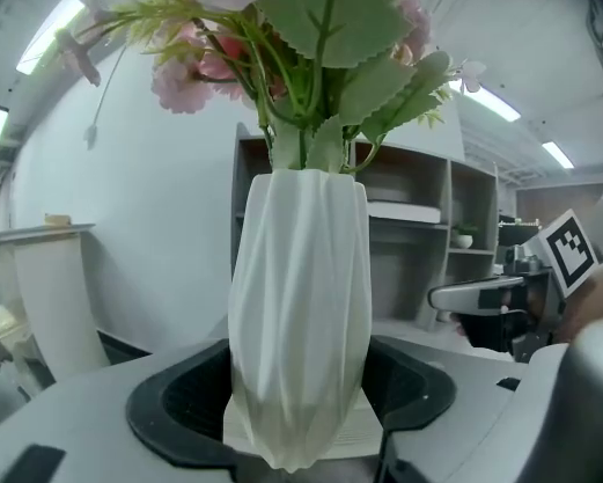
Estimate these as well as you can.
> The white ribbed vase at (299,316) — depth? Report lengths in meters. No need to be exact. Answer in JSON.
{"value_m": 0.08}
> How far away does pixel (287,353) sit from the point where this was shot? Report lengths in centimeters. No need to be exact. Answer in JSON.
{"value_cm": 8}
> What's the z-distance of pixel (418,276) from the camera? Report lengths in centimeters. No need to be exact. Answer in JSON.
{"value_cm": 56}
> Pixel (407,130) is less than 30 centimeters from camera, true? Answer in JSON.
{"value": false}
